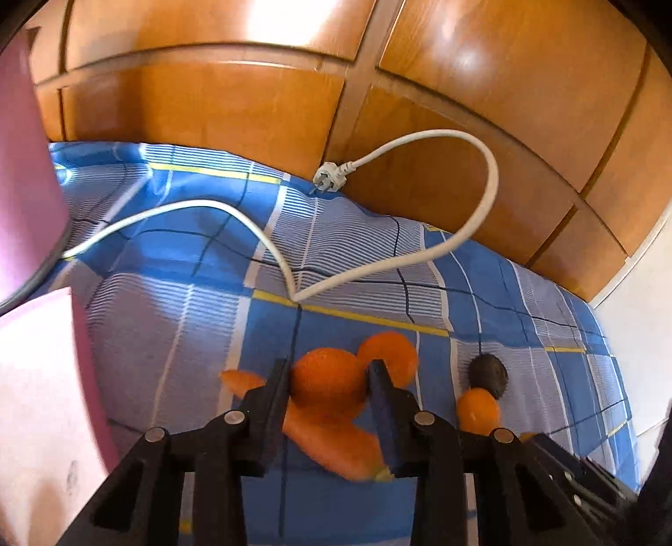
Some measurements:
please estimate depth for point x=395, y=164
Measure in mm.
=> approx. 281 mm
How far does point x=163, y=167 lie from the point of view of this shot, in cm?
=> approx. 23.2 cm
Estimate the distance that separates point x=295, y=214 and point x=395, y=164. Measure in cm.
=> approx. 12.6 cm
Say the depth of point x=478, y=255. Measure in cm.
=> approx. 31.0 cm
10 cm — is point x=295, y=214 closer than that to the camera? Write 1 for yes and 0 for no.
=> 0
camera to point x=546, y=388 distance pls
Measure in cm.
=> approx. 21.2 cm
